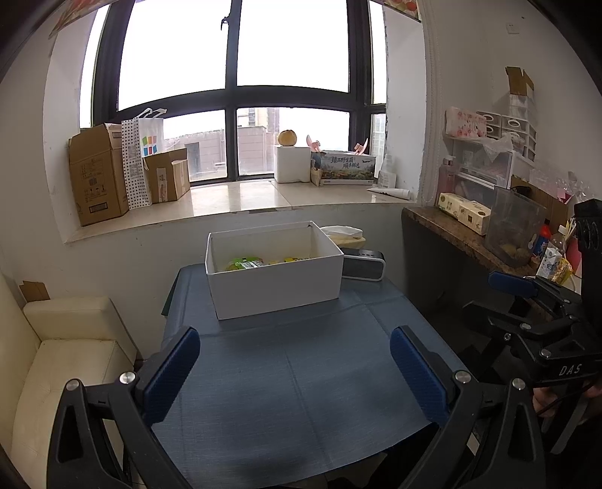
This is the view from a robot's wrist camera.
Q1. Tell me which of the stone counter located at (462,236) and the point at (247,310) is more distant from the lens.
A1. Probably the stone counter located at (462,236).

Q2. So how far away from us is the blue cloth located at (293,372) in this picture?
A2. Looks like 36.2 cm.

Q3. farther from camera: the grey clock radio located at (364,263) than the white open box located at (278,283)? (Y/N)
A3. Y

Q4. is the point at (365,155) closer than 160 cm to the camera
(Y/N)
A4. Y

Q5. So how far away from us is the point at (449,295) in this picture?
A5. Somewhere near 127.4 cm.

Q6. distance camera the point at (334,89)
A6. It's roughly 102.9 cm from the lens.

